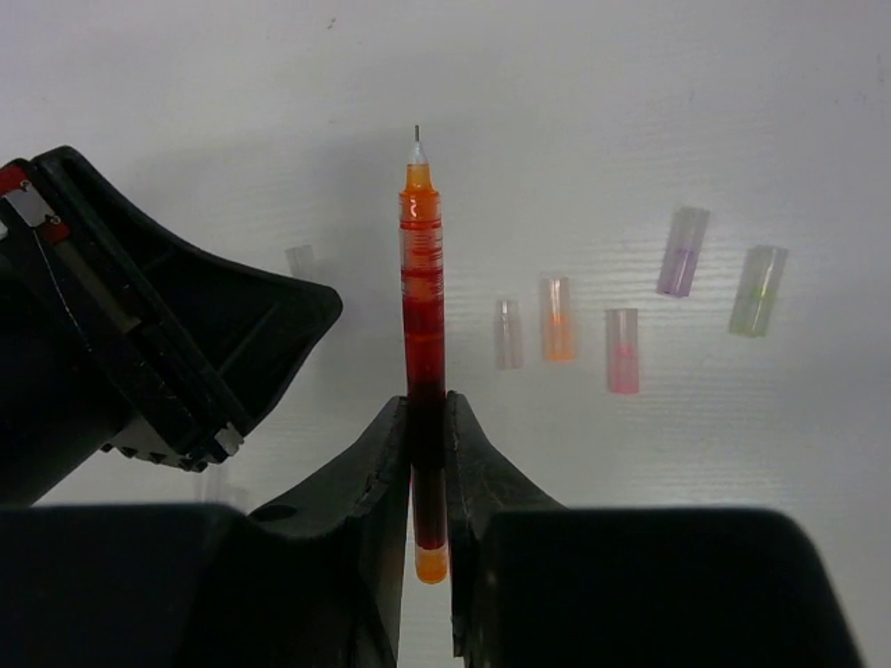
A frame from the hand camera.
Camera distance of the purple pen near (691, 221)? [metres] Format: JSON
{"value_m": 0.247}

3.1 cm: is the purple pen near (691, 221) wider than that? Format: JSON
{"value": false}

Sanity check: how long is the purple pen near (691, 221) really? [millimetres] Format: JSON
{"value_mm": 41}

